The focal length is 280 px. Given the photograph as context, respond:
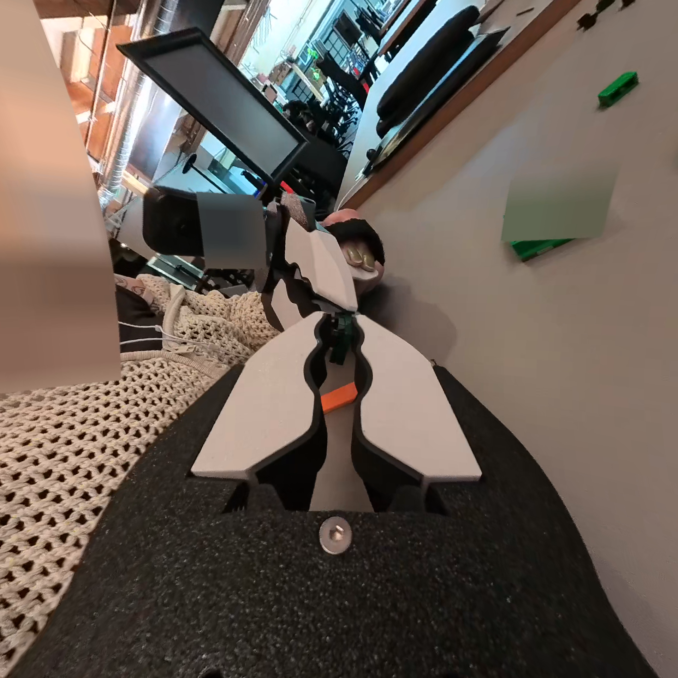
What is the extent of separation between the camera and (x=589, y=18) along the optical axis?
254 mm

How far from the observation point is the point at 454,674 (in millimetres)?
36

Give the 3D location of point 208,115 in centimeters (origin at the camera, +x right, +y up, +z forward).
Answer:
(-24.5, 42.1, 53.6)

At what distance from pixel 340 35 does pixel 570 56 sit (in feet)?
14.647

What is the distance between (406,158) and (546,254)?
0.337 meters

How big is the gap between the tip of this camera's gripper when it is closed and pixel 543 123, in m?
0.251

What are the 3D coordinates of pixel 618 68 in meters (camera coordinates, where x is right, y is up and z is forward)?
(0.199, 0.193, 0.203)

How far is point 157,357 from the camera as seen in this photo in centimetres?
25.8

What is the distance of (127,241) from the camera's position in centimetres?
448.6

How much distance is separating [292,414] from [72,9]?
5141 mm

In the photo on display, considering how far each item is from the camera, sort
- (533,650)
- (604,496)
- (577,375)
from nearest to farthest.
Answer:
1. (533,650)
2. (604,496)
3. (577,375)

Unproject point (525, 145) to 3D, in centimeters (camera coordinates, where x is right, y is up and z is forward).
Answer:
(15.4, 15.9, 23.4)

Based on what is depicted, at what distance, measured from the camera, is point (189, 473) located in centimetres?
6.3

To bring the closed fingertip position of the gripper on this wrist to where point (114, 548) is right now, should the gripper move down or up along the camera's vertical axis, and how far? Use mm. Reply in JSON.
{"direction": "down", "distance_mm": 47}

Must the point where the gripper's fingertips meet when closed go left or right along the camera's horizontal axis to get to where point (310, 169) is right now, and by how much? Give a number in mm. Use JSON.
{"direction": "left", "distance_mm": 97}

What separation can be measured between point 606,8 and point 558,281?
30.7 centimetres

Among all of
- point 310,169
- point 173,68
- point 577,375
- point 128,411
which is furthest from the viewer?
point 310,169

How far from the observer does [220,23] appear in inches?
171.07

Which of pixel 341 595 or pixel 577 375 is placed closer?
pixel 341 595

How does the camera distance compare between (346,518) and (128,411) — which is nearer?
(346,518)

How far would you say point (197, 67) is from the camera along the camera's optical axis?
0.563 metres

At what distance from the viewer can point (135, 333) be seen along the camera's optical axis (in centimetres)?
28.8

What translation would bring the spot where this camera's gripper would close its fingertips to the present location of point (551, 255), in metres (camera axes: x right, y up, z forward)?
(0.121, 0.038, 0.019)

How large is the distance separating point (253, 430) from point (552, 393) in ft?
0.419

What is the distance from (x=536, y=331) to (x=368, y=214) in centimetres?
34.2

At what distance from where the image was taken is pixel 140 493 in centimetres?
5.8

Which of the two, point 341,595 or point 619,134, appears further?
point 619,134
